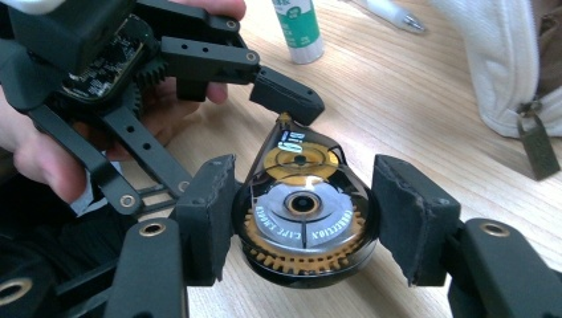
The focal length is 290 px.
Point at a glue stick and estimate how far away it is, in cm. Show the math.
Location: (297, 23)
Endpoints: (284, 33), (317, 22)
Span in pixels = √((317 − 284)² + (33 − 22)²) = 35 px
Physical span ≈ 2.3 cm
Distance = focal length × physical span / span in pixels = 290 × 2.3 / 35 = 19.1 cm
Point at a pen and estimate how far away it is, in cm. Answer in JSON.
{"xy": [400, 12], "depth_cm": 19.4}
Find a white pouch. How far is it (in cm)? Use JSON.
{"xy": [509, 29], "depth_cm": 8.9}
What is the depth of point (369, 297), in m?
0.12
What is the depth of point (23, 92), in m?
0.11
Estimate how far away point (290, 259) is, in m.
0.08
